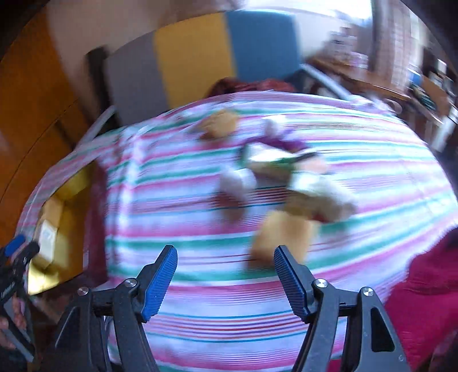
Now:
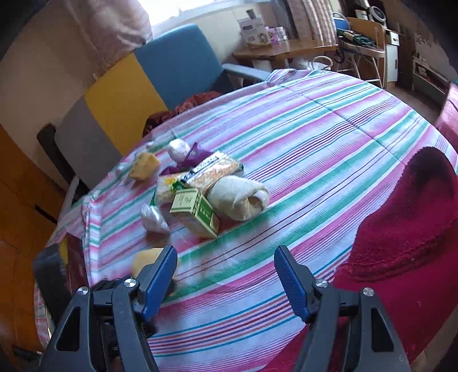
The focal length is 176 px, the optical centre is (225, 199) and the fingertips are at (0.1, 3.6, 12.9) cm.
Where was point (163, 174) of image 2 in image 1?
[254, 141]
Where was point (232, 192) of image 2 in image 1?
[335, 192]
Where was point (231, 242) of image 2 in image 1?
[315, 237]
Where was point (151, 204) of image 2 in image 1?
[242, 166]
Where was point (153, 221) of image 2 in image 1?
[238, 185]
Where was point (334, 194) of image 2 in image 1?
[394, 227]
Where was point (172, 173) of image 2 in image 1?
[269, 145]
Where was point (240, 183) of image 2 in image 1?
[341, 188]
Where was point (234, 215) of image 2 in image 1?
[330, 213]
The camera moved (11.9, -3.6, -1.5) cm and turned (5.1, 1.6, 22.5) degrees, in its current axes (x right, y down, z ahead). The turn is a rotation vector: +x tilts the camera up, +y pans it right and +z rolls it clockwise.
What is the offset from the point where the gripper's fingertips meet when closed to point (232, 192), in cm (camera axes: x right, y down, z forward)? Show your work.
Match in image 1: (335, 192)
Lens distortion: too large to triangulate
Depth by eye ≈ 21.5 cm
Right of the camera = (x - centre x) × depth / focal length = (232 - 225) × 21.5 / 176 = 0.9 cm
Down from the camera = (y - centre y) × depth / focal length = (192 - 199) × 21.5 / 176 = -0.9 cm
Offset = (right, down, depth) - fingertips = (0.9, -0.9, 21.5) - (0.1, 3.6, 12.9) = (0.8, -4.5, 8.6) cm
Between the fingers? no
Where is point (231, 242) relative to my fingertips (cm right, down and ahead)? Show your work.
Match in image 1: (315, 237)
Lens distortion: too large to triangulate
Depth by eye ≈ 22.3 cm
Right of the camera = (x - centre x) × depth / focal length = (231 - 225) × 22.3 / 176 = 0.8 cm
Down from the camera = (y - centre y) × depth / focal length = (242 - 199) × 22.3 / 176 = 5.4 cm
Offset = (right, down, depth) - fingertips = (0.8, 5.4, 22.3) - (0.1, 3.6, 12.9) = (0.7, 1.8, 9.4) cm
Between the fingers? no
